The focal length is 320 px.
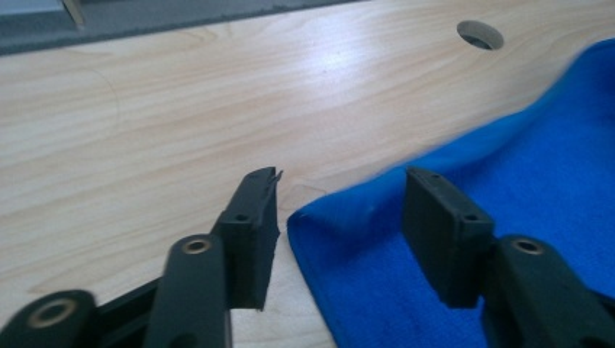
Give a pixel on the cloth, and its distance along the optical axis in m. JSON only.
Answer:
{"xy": [522, 189], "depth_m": 0.213}

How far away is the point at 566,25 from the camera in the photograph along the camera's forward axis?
1.138 feet

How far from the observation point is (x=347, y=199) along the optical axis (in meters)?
0.183

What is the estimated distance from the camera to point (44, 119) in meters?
0.200

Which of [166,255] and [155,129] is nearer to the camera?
[166,255]

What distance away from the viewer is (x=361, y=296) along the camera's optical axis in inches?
6.38

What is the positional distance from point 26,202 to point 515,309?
0.222 m

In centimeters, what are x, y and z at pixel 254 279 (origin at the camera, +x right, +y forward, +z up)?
(-1.3, 7.4, -2.5)

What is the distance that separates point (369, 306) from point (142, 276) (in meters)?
0.115

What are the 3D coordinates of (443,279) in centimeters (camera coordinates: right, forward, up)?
(3.3, 7.8, -2.6)

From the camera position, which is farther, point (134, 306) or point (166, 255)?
point (166, 255)

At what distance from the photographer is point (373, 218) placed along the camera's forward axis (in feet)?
0.602

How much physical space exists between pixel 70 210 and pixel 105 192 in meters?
0.019

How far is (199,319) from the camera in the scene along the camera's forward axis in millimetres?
49

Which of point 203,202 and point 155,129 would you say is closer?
point 203,202

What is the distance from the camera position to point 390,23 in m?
0.307

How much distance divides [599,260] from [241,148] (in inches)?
9.14

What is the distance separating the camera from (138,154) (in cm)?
19.5
